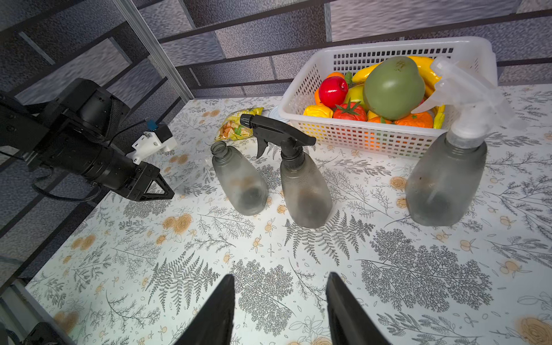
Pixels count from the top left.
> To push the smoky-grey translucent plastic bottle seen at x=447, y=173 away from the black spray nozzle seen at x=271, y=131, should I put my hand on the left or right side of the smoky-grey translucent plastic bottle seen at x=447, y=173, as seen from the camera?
Left
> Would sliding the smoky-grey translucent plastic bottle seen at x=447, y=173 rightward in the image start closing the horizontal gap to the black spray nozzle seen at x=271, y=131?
No
